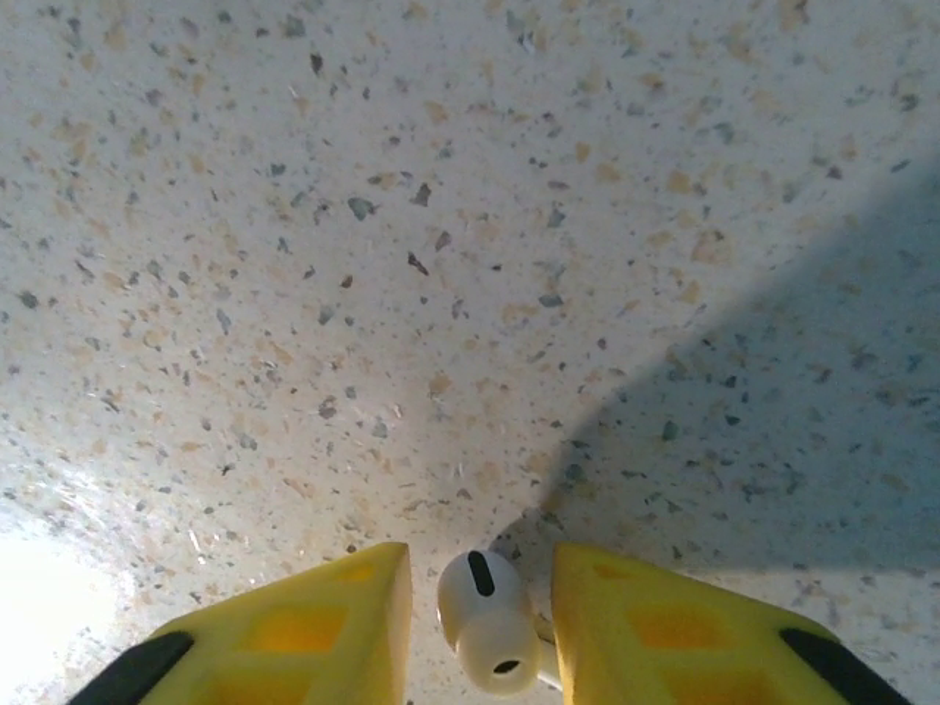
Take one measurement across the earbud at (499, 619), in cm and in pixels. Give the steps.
True size: about 1.4 cm
Edges: (445, 638), (530, 610)
Size in pixels = sqrt((530 - 445)^2 + (638 - 610)^2) = 89 px
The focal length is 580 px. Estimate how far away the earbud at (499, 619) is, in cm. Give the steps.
Depth = focal length * true size / size in pixels = 580 * 1.4 / 89 = 9.1 cm
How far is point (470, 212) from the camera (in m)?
0.083
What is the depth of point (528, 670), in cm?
8.5
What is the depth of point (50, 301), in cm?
10.6
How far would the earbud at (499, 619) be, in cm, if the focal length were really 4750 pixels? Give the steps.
Depth = focal length * true size / size in pixels = 4750 * 1.4 / 89 = 74.7 cm
